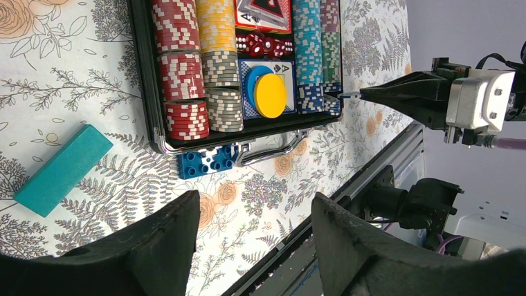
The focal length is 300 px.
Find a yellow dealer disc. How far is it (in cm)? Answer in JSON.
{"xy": [269, 90], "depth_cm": 33.5}
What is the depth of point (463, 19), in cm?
62.1
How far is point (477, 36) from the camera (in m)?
0.62
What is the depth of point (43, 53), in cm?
22.3
